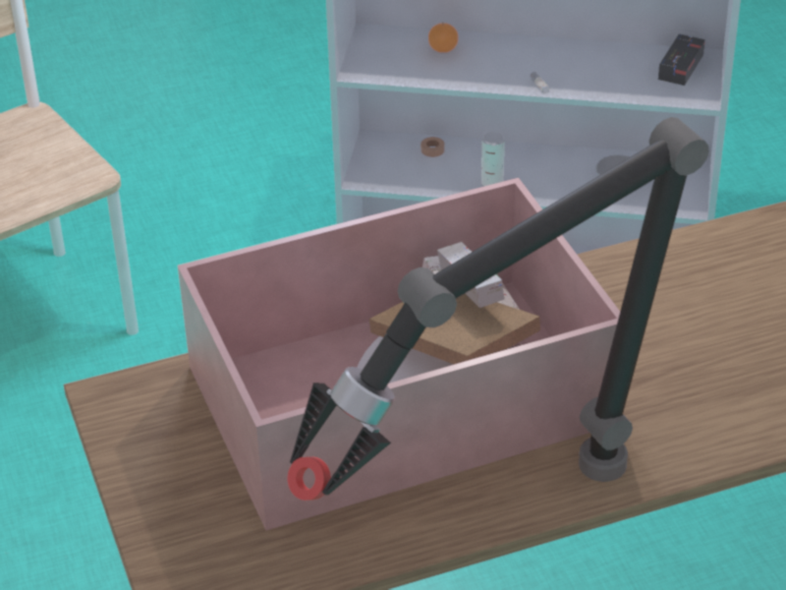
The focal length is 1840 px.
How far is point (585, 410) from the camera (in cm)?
283.4
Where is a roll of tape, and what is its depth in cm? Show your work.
Pixel: (298, 478)
Endpoints: (309, 457), (309, 500)
Apparent span = 500 - 457 = 43 px
Actual span ~ 5.8 cm
Distance from the camera = focal length * actual span / apparent span = 1840 * 5.8 / 43 = 248.2 cm
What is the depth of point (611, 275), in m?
3.254
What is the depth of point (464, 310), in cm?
301.1
